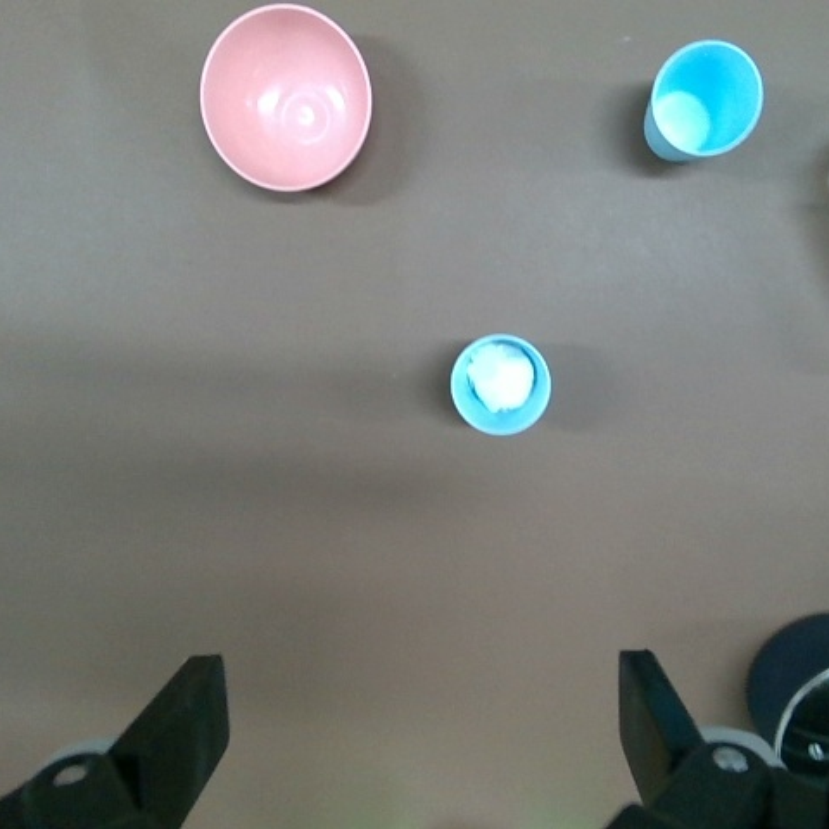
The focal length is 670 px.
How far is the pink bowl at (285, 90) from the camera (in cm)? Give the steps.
True span ≈ 13.3 cm
Edge pixels: (201, 97), (370, 97)
Apparent span = 370 - 201 = 169 px
Depth = focal length · true span / apparent span = 670 · 13.3 / 169 = 52.7 cm
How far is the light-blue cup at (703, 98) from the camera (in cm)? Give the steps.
True span ≈ 8.4 cm
Edge pixels: (703, 42), (703, 158)
Apparent span = 158 - 42 = 116 px
Depth = focal length · true span / apparent span = 670 · 8.4 / 116 = 48.5 cm
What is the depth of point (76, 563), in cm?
65.6
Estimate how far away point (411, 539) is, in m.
0.629
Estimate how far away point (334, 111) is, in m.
0.550
